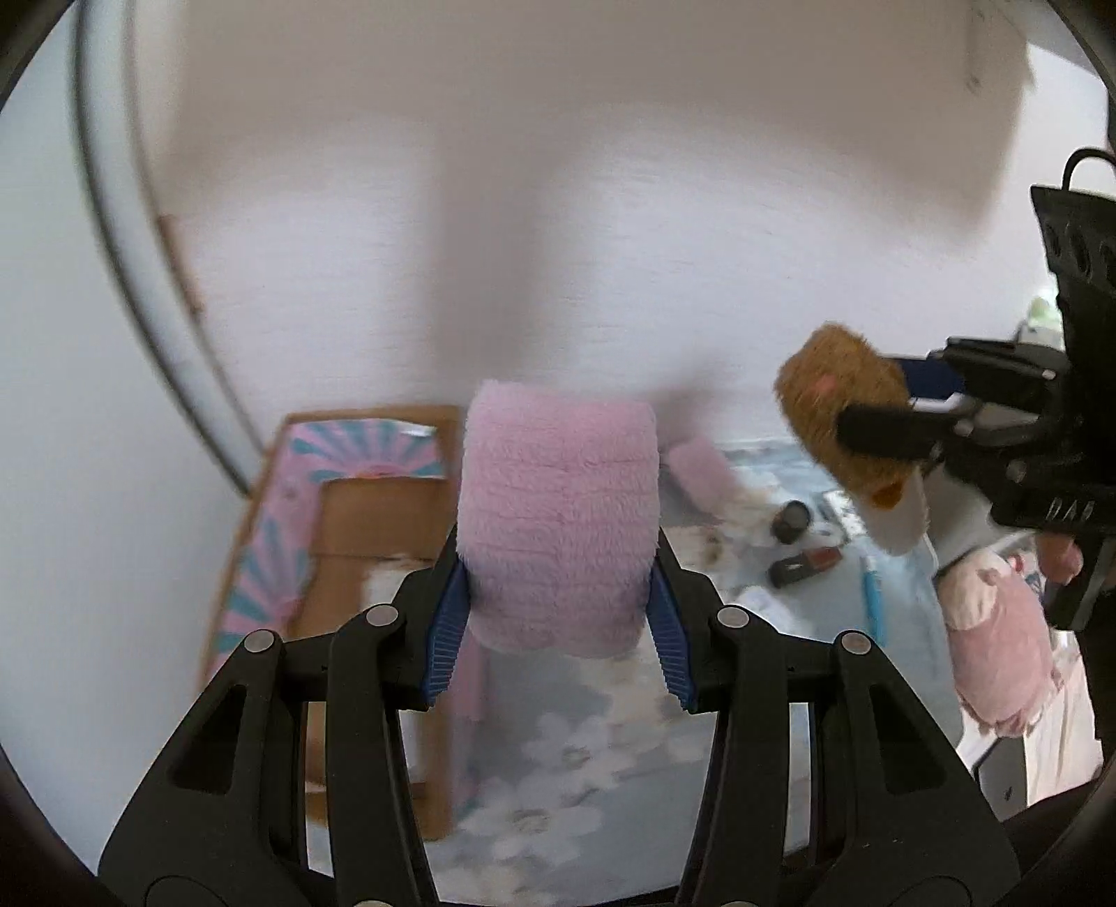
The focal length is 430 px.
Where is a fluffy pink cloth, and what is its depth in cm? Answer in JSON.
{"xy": [559, 476], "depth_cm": 10.7}
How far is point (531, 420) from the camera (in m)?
0.11
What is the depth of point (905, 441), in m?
0.11
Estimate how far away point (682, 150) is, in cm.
21.9
